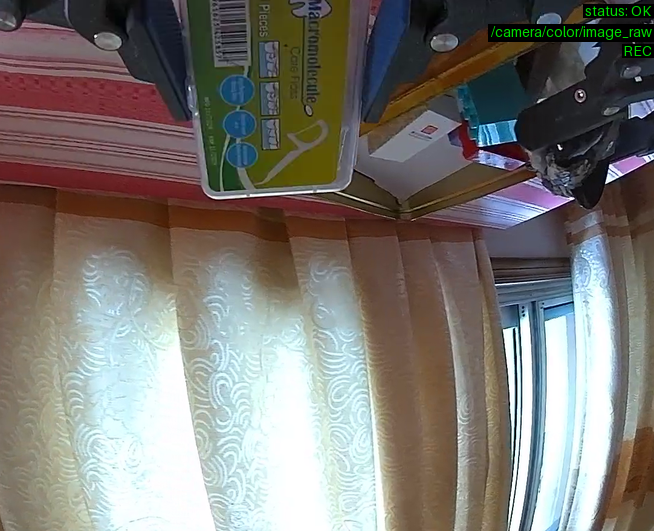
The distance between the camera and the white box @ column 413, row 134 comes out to 28 centimetres.
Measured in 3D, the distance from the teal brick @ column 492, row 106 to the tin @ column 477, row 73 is 3 centimetres.
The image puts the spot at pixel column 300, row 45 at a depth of 9 centimetres.
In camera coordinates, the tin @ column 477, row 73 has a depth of 18 centimetres.
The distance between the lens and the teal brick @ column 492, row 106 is 20 centimetres.
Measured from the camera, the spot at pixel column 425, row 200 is 42 centimetres away.
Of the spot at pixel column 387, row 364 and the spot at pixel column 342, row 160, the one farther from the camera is the spot at pixel column 387, row 364.
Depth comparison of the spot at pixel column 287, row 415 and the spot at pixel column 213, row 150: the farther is the spot at pixel column 287, row 415.
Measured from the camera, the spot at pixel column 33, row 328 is 34 centimetres away.
